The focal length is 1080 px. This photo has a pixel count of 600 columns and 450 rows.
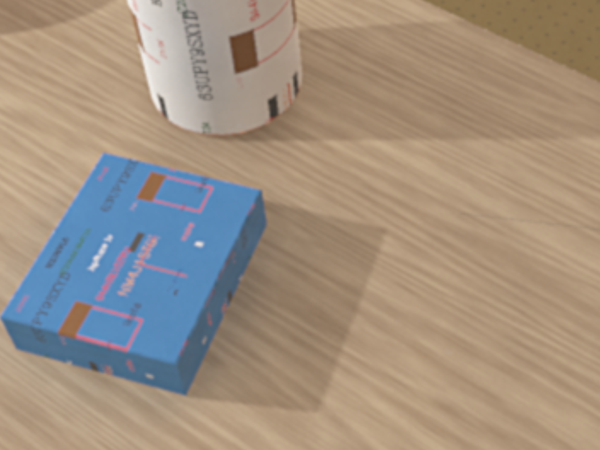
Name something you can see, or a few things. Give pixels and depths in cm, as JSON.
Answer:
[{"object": "box", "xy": [138, 273], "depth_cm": 44.3}]

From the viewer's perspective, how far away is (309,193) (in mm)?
494

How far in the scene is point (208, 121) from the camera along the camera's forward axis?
506 mm

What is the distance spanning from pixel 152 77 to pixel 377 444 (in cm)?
20.0

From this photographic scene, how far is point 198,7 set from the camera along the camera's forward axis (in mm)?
449

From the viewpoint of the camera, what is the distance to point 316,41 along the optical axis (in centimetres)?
55.3

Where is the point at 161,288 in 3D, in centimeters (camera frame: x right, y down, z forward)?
(-5.4, 2.5, 43.7)

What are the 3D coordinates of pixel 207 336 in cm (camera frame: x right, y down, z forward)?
(-3.7, 4.4, 44.3)

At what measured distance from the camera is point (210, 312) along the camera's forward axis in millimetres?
440

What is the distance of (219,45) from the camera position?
46.7 centimetres

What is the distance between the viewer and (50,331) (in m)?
0.431

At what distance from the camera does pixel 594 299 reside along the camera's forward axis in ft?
1.472
